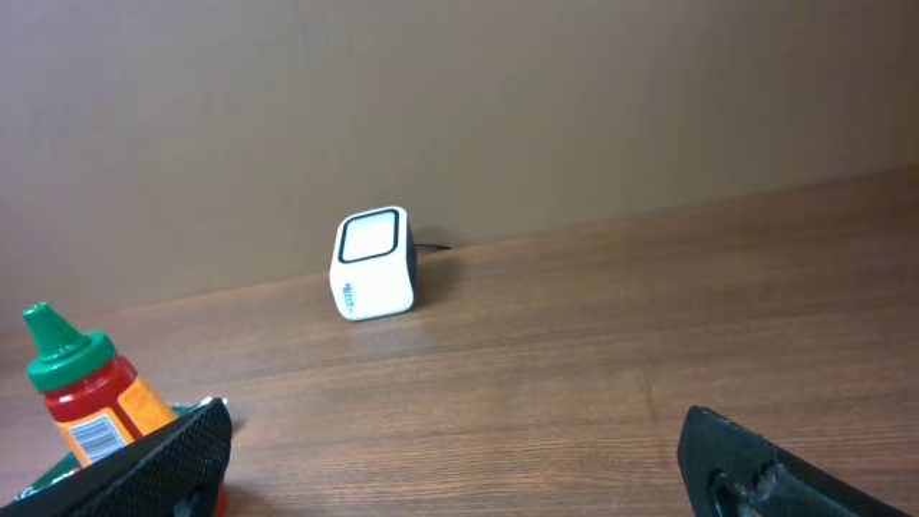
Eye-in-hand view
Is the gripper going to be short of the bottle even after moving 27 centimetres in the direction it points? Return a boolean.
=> false
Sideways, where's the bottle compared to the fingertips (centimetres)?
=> 20.2 centimetres left
